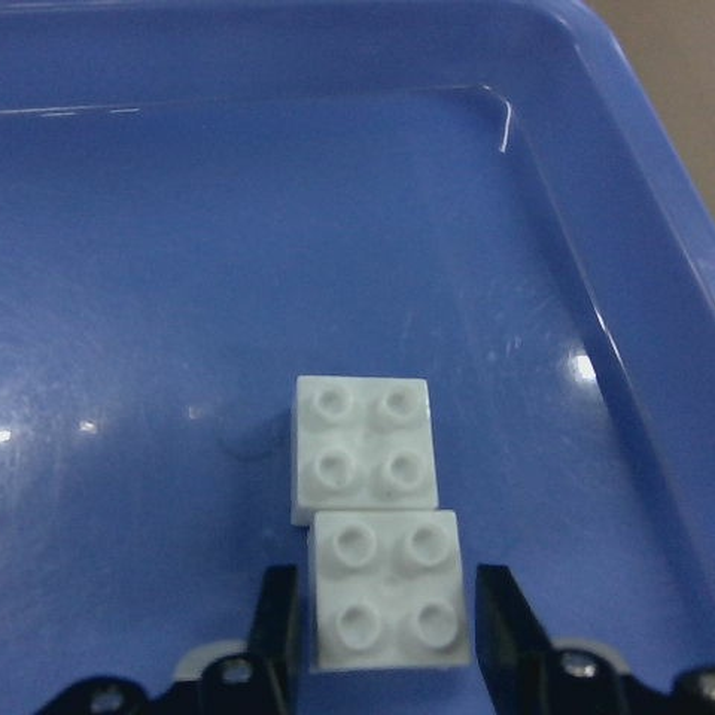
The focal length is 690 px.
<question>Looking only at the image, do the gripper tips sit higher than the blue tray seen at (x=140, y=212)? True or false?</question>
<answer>false</answer>
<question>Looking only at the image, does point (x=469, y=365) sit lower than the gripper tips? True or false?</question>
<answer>false</answer>
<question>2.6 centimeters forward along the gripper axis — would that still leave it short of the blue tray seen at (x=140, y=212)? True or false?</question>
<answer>true</answer>
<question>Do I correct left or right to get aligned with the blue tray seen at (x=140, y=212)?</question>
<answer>left</answer>
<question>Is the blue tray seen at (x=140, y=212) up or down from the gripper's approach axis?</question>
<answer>up</answer>
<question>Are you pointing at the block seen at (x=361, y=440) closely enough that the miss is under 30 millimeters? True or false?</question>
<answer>false</answer>
